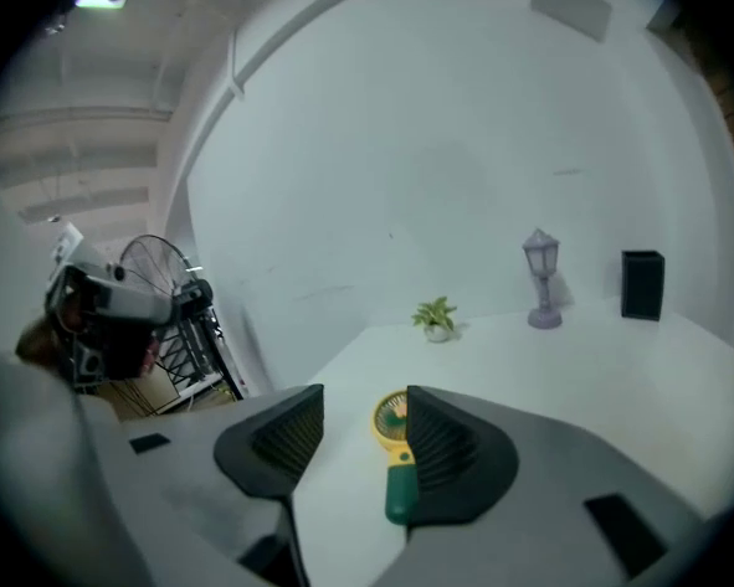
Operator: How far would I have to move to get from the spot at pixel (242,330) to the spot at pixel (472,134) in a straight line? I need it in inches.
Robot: 54.8 inches or so.
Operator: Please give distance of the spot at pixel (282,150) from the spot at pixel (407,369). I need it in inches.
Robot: It comes to 32.3 inches.
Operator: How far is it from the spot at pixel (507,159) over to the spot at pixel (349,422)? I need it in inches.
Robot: I'd say 23.7 inches.
